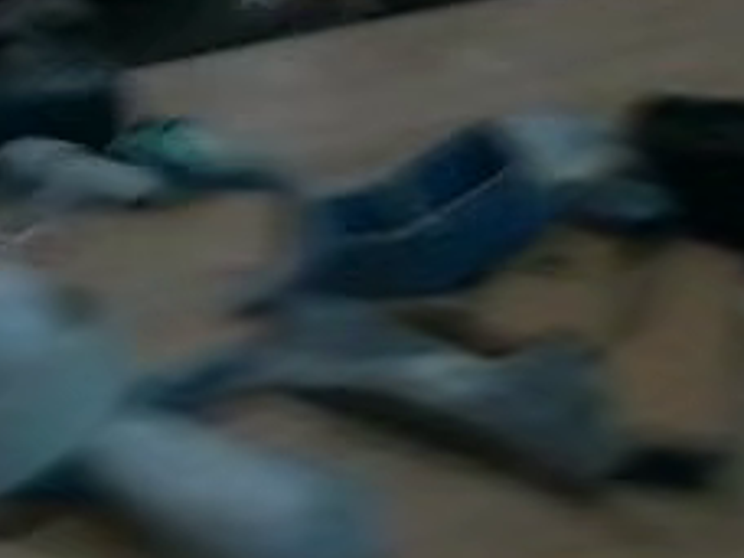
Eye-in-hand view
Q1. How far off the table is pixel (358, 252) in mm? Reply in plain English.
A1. Its height is 21 mm.

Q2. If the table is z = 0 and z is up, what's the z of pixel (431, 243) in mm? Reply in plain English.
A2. It's 21 mm up.

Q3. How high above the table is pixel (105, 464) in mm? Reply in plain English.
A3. Its height is 22 mm.

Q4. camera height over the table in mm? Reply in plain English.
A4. The camera is at 231 mm.

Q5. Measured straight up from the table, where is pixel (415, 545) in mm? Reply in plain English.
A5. Its height is 0 mm.

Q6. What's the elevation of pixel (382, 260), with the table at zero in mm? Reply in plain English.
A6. Its height is 18 mm.

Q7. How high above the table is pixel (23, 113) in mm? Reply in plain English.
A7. It's 28 mm up.

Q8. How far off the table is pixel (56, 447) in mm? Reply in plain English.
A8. Its height is 27 mm.

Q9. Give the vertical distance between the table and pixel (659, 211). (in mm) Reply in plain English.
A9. It's 16 mm up.

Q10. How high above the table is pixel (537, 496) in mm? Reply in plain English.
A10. It's 0 mm up.

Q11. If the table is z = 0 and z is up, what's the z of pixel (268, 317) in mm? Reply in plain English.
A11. Its height is 19 mm.

